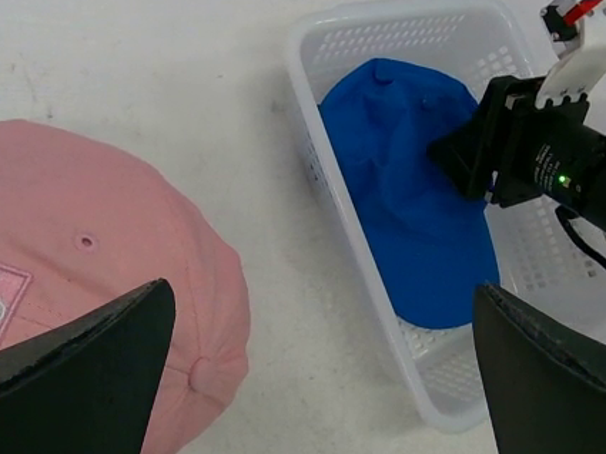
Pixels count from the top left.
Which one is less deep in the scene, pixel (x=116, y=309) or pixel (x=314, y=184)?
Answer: pixel (x=116, y=309)
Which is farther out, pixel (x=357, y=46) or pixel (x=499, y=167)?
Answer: pixel (x=357, y=46)
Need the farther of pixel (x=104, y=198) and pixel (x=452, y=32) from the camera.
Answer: pixel (x=452, y=32)
